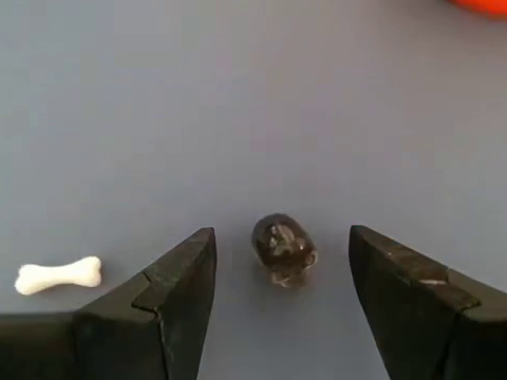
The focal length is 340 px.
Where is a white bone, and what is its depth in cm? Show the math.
Position in the image: (57, 277)
Edges: (14, 281), (100, 270)
Apparent size = √((100 − 14)² + (281 − 270)²) = 87 px
True size ≈ 2.6 cm
Distance from the camera = focal length × true size ÷ apparent size = 340 × 2.6 ÷ 87 = 10.2 cm
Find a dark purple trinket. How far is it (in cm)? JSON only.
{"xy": [283, 250], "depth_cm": 10.1}
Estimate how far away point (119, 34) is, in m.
0.125
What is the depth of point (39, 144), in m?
0.117
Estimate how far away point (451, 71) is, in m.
0.127
